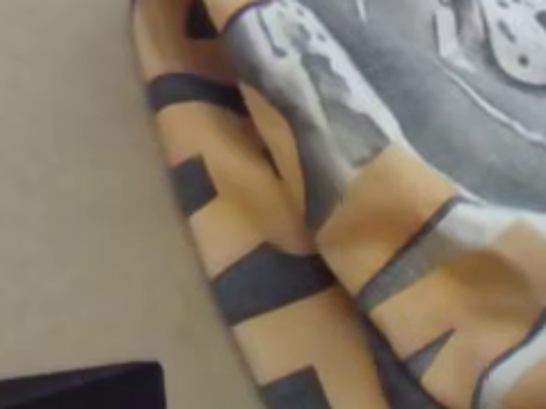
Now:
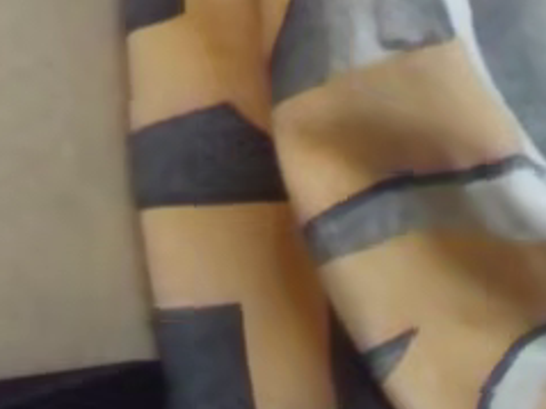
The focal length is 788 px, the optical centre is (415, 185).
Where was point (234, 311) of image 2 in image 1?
[307, 369]
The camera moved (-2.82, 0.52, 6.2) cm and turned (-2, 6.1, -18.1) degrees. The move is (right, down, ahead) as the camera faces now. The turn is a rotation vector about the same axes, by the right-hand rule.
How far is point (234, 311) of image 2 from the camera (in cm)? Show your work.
Same point in image 1: (307, 369)
Lens distortion: too large to triangulate
Estimated depth ≈ 11.7 cm
